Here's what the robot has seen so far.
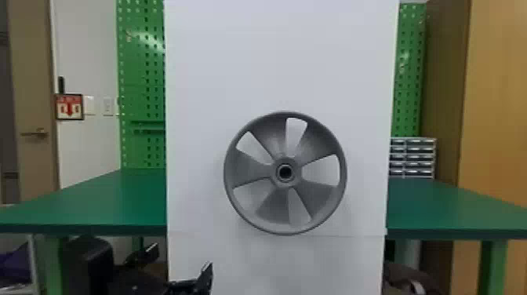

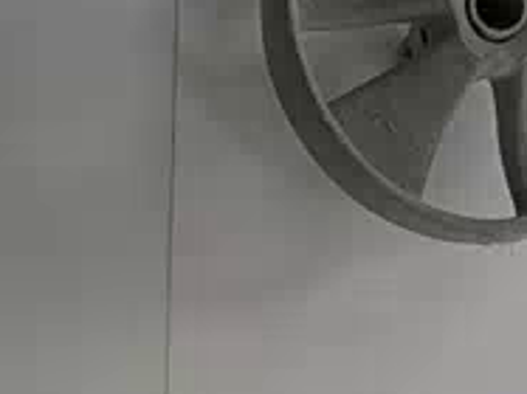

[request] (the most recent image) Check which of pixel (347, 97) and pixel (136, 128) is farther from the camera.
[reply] pixel (136, 128)
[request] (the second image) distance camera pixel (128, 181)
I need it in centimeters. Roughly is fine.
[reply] 46
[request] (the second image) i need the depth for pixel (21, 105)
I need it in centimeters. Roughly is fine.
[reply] 45
